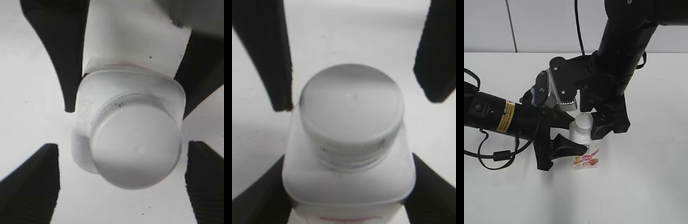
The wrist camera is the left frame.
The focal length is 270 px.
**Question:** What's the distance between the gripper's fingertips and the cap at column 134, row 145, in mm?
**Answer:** 10 mm away.

